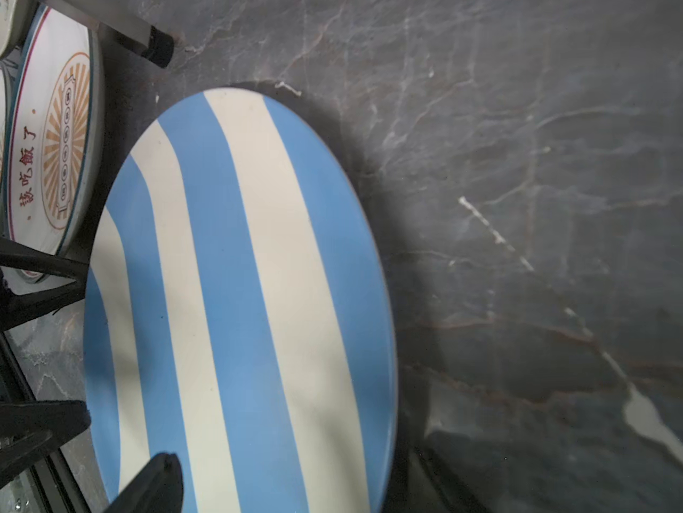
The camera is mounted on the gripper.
the point at x=564, y=477 depth from viewpoint	8.3 cm
camera-to-point at x=284, y=118 distance	12.1 cm
nearer of the point at x=557, y=159 and the point at x=30, y=420	The point at x=557, y=159
